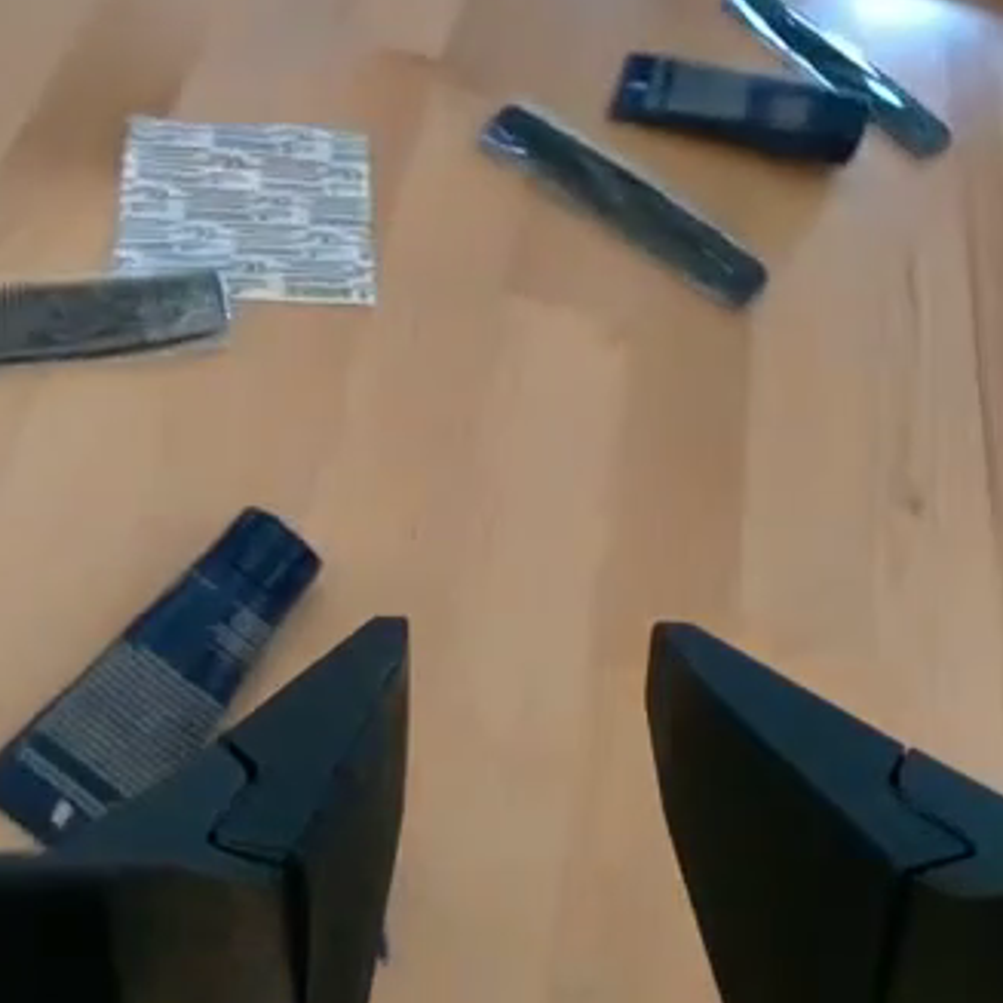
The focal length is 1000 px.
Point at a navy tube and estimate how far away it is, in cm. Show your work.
Pixel: (157, 679)
Edge pixels: (19, 824), (305, 546)
Span in the image = √((305 − 19)² + (824 − 546)²) = 399 px
Actual span ≈ 10.2 cm
Distance = focal length × actual span / span in the image = 1000 × 10.2 / 399 = 25.6 cm
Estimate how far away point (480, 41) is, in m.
0.428
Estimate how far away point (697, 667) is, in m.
0.091
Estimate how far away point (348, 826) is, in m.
0.071
